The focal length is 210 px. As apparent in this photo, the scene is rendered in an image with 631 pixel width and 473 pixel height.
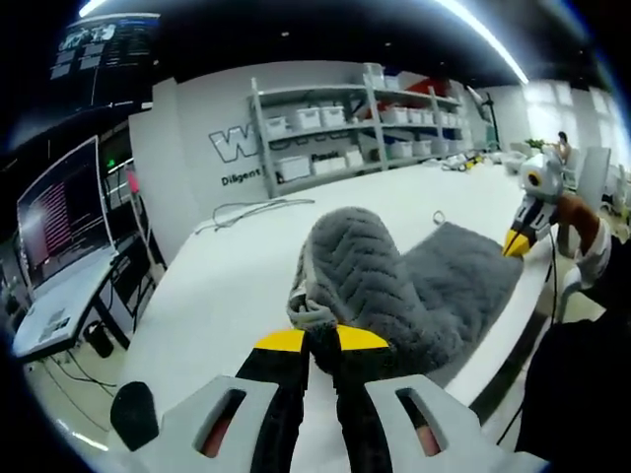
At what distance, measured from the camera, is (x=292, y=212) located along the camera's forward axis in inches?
30.59

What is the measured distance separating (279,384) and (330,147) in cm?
315.0

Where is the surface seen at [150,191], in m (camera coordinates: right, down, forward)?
(-2.290, -0.602, 2.111)

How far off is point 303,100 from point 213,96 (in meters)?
1.266

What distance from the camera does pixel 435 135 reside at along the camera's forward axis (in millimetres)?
3284

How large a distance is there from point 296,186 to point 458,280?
2.582m

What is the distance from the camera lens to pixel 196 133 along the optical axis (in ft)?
7.217

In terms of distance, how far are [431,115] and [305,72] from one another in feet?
7.338

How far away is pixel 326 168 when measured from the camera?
2.654 m

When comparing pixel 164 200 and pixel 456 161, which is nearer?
pixel 456 161

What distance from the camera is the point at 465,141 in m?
3.618

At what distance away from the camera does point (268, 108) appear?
2.408 metres

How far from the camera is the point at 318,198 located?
0.919 m

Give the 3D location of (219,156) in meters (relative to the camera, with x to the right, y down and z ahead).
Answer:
(-1.322, -1.057, 2.409)

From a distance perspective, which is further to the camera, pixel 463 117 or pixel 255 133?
pixel 463 117

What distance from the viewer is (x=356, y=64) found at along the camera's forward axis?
8.808 feet

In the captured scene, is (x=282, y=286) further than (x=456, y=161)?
No

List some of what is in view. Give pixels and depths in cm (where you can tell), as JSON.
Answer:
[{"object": "raised towel", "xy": [394, 286]}, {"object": "table", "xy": [227, 286], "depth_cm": 35.8}]
